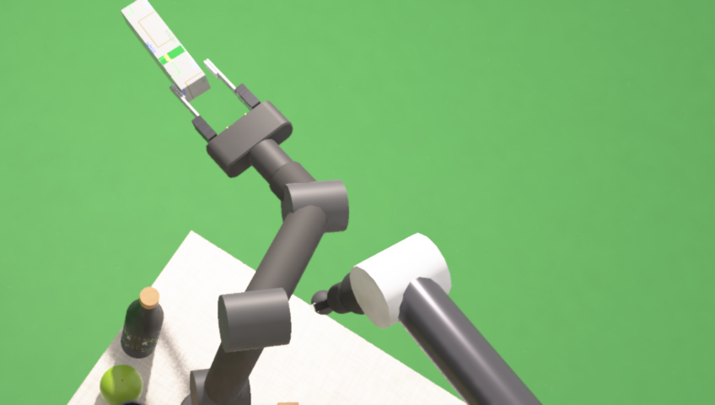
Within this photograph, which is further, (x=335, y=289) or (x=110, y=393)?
(x=110, y=393)

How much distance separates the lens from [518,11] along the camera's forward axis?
12.003 ft

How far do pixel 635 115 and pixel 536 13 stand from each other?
1.406ft

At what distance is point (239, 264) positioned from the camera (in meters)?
2.148

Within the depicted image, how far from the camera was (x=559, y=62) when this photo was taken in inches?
142.46

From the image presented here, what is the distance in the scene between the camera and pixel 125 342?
1997 millimetres

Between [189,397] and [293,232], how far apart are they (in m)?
0.491

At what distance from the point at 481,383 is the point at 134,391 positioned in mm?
678

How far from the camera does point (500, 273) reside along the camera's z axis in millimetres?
3284

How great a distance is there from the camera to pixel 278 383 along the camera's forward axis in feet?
6.815

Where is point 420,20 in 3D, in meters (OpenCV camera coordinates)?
(0.185, -0.534, 3.560)

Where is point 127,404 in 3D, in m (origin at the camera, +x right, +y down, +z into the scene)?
(-0.365, 0.321, 1.927)

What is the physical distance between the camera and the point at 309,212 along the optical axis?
167.6 centimetres

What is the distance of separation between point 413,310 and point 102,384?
62.1cm

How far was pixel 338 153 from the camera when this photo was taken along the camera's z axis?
10.879 feet

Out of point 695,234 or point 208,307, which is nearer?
point 208,307
